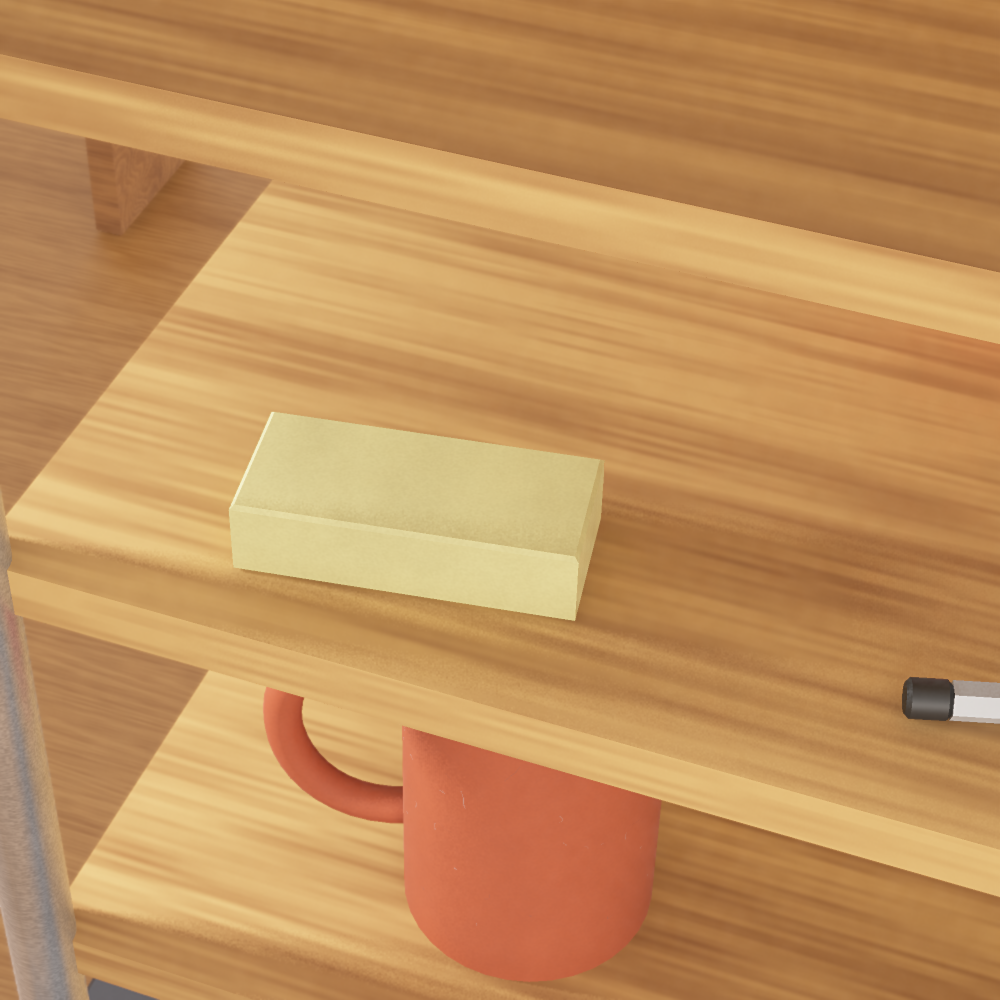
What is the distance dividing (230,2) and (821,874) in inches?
11.77

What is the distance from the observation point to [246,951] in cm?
57.1

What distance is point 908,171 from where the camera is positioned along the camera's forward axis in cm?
37.0

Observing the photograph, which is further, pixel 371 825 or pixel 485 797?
pixel 371 825

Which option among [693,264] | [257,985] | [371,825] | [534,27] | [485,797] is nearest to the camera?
[693,264]

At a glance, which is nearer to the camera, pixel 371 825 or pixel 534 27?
pixel 534 27

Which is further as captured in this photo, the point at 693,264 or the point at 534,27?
the point at 534,27

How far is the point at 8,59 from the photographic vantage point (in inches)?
15.45

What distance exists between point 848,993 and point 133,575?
216mm

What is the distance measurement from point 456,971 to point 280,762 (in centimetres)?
7.0

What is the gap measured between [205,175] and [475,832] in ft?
6.902

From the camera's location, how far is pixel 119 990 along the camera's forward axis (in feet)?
2.414

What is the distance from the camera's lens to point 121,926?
22.69 inches

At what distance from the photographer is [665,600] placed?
1.580ft

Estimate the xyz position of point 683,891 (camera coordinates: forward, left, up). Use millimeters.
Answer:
(588, -49, -103)

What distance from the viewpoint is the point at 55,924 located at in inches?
22.12

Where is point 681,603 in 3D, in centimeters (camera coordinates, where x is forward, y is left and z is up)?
(48.1, -3.9, -2.2)

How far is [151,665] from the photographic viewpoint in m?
1.980

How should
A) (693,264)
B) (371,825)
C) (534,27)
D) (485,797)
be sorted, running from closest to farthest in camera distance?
(693,264)
(534,27)
(485,797)
(371,825)

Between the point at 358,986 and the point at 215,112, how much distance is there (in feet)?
0.860

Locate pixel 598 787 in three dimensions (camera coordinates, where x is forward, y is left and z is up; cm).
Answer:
(52.1, -2.3, -6.7)

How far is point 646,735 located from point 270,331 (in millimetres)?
158

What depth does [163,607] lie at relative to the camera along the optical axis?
1.565 ft
